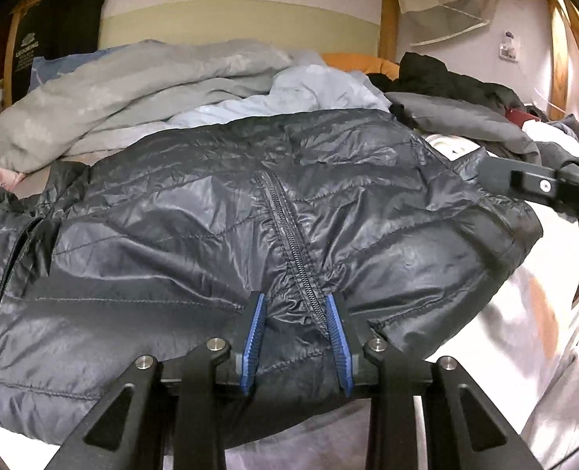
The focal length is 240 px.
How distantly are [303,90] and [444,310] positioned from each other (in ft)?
2.161

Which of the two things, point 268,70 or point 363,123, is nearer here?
point 363,123

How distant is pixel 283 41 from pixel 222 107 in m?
0.745

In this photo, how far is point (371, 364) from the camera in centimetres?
7.1

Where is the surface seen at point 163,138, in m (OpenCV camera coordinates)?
(-0.161, -0.124, 0.264)

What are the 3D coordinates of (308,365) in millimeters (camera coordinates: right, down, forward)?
(9, 63, 105)

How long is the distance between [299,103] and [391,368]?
0.620 metres

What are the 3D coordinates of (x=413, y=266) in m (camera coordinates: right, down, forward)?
(0.082, 0.021, 0.145)

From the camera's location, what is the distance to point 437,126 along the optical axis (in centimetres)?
30.8

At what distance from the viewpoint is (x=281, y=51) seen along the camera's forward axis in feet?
2.227

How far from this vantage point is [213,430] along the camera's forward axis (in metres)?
0.043

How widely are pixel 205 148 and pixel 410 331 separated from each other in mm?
268

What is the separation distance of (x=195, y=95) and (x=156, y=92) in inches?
4.36

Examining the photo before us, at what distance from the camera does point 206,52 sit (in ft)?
1.930

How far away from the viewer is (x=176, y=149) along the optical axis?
0.244 meters

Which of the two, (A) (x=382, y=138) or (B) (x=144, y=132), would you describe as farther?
(B) (x=144, y=132)

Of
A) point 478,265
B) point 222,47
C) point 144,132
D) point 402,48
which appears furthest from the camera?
point 402,48

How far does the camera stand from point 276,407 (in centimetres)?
8.9

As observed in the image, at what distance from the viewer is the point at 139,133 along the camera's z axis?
0.438 m

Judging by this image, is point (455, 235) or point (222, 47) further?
point (222, 47)

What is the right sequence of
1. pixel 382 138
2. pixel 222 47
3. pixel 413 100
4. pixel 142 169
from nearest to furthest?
1. pixel 142 169
2. pixel 382 138
3. pixel 413 100
4. pixel 222 47

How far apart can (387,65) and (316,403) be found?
1.311 metres

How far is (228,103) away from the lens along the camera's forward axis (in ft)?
1.626
